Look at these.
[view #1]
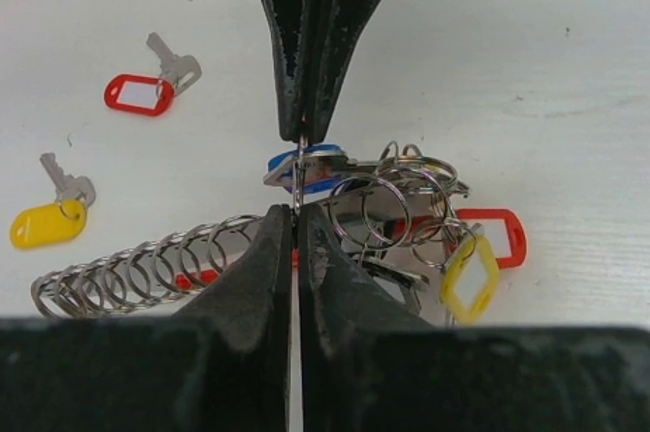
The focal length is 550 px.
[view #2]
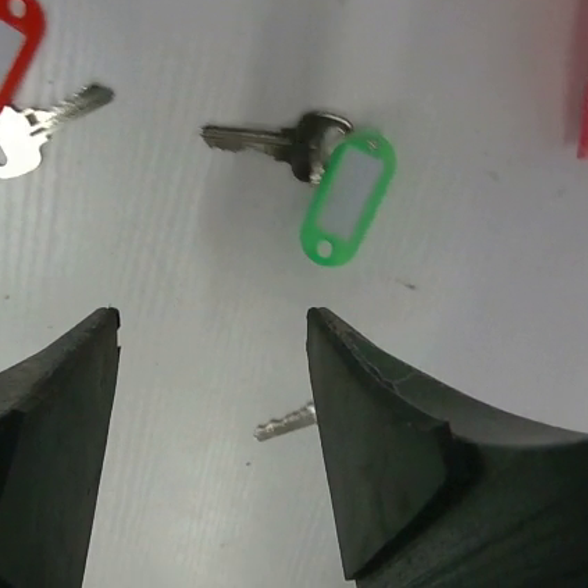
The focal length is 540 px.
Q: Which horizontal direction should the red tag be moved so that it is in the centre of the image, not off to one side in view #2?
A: Right
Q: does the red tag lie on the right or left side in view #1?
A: Left
